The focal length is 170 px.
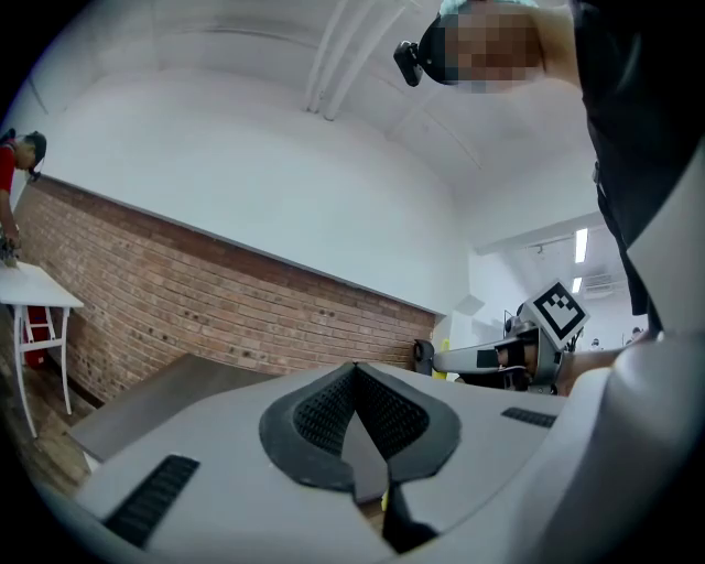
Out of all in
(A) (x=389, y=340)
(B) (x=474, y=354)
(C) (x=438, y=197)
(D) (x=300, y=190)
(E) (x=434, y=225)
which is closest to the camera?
(B) (x=474, y=354)

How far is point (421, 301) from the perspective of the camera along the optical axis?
131.3 centimetres

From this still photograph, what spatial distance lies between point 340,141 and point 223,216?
1117mm

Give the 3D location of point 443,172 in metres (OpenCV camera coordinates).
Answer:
(1.145, -1.400, 1.754)

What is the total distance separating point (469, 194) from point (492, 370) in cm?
234.6

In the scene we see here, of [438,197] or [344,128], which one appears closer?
[344,128]

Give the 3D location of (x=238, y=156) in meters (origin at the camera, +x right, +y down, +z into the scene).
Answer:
(-0.742, -0.803, 0.792)

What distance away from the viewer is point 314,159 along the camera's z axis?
103.4 centimetres

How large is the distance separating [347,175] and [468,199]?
5.184 ft

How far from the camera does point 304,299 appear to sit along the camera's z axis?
1035mm

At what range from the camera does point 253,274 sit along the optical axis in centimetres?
91.0

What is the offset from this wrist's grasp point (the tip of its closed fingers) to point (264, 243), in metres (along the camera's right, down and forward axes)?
(-0.494, -0.259, 0.726)

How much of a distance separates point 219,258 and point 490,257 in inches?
114.90

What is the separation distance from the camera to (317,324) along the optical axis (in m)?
1.051

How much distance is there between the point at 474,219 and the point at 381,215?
120.6cm

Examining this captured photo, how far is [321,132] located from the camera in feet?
3.578

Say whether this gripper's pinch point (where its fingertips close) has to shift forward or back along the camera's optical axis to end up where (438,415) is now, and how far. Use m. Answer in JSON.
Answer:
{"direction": "back", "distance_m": 0.061}

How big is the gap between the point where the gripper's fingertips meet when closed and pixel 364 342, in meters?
1.146

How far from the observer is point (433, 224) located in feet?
5.034

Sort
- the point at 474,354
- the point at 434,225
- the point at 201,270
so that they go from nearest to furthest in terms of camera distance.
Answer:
the point at 474,354 < the point at 201,270 < the point at 434,225

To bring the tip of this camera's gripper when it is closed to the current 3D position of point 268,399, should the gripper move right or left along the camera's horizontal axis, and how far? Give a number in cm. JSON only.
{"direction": "left", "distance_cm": 4.6}

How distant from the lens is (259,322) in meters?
0.890

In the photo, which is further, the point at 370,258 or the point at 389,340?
the point at 389,340

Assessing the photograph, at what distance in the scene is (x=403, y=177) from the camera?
1.444 meters

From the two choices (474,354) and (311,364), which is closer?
(474,354)

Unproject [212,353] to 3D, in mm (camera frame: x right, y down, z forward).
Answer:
(-805, 407, 732)

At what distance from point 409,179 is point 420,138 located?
0.573 m
